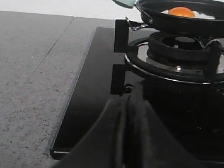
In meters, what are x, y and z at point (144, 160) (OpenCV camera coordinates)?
(0.009, 0.020, 0.082)

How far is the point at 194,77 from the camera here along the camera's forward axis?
0.393m

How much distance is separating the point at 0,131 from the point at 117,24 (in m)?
0.216

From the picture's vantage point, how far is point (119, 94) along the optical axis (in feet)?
1.195

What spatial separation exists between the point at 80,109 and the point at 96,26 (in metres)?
0.355

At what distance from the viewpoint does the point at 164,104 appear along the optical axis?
34.7cm

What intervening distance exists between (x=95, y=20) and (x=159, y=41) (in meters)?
0.300

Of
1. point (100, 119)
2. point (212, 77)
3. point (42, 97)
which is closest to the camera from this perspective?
point (100, 119)

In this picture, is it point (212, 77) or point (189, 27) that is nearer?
point (189, 27)

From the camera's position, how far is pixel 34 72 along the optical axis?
16.28 inches

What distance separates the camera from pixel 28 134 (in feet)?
0.949

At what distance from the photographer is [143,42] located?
49.7 centimetres

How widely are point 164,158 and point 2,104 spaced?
28.5 centimetres

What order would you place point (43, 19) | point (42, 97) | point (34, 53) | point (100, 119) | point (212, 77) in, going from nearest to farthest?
1. point (100, 119)
2. point (42, 97)
3. point (212, 77)
4. point (34, 53)
5. point (43, 19)

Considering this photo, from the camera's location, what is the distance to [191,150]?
274 mm

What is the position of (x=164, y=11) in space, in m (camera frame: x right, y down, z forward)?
(0.084, -0.114, 0.477)

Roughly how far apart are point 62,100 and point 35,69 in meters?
0.095

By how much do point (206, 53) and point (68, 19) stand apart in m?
0.383

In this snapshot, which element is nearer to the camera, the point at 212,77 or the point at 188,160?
the point at 188,160

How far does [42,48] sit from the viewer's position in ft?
1.655

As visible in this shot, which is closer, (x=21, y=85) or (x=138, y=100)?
(x=138, y=100)

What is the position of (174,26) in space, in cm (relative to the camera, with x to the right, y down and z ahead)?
(7.8, -7.1, 38.0)

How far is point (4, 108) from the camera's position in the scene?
0.329m
